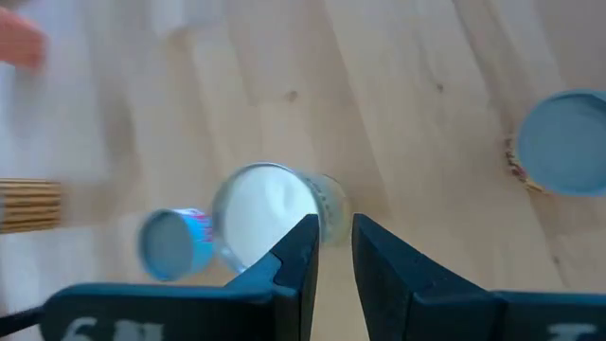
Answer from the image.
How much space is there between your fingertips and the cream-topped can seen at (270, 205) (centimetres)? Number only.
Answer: 6.9
